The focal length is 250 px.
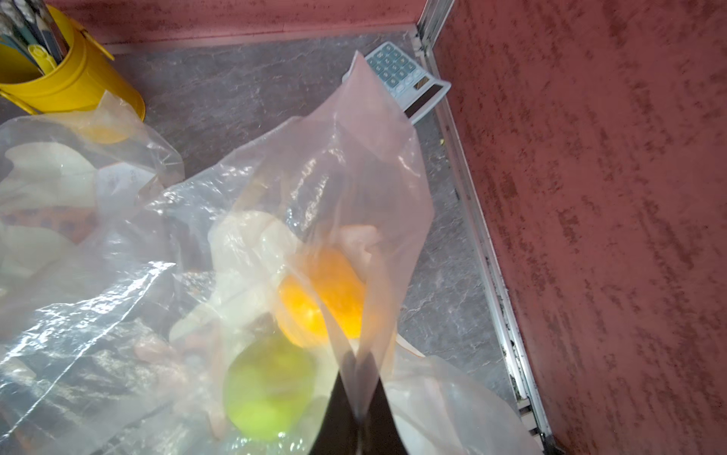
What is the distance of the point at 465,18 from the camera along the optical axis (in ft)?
1.382

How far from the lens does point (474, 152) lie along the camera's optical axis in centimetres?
46.7

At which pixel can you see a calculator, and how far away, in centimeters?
(405, 74), 43.0 centimeters

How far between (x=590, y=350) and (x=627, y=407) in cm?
5.7

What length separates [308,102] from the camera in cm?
42.2

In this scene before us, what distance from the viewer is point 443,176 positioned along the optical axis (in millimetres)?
426

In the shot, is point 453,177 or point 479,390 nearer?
point 479,390

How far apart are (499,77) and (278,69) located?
346mm

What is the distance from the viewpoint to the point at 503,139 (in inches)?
15.30

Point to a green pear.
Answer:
(267, 389)

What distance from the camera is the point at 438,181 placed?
42.4 centimetres

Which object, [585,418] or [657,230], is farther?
[585,418]

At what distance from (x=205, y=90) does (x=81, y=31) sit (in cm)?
13.6

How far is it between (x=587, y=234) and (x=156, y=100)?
0.605 m

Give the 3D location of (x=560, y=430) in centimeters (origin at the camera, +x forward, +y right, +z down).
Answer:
(39.6, 31.4, 29.9)

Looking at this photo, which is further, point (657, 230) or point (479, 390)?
point (479, 390)

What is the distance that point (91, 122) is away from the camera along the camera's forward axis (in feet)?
0.957

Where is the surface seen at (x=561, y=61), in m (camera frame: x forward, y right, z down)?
(0.285, 0.227, -0.169)

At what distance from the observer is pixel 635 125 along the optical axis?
233 millimetres

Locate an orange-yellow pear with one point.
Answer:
(323, 299)
